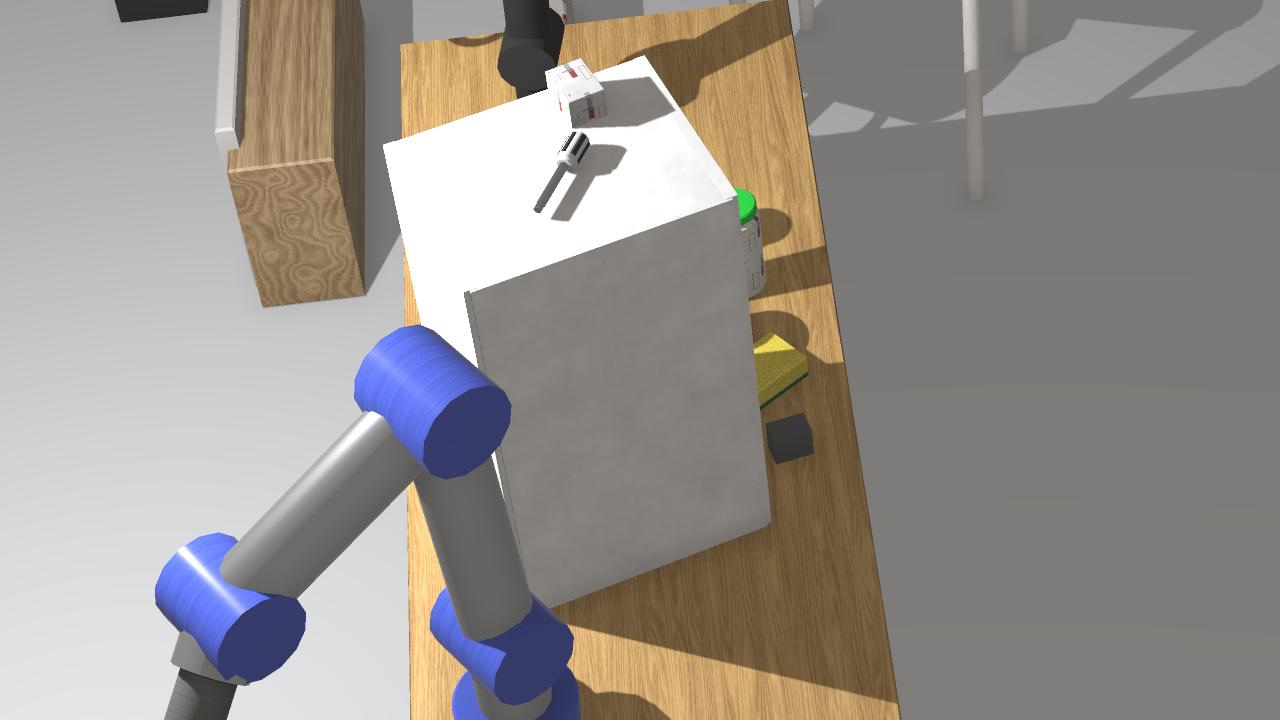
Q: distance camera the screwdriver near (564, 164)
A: 3.21 m
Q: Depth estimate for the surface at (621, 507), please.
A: 3.42 m
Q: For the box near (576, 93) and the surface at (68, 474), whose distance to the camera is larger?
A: the surface at (68, 474)
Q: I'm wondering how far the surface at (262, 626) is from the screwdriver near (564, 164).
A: 0.59 m
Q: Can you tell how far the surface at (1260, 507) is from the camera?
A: 4.45 m
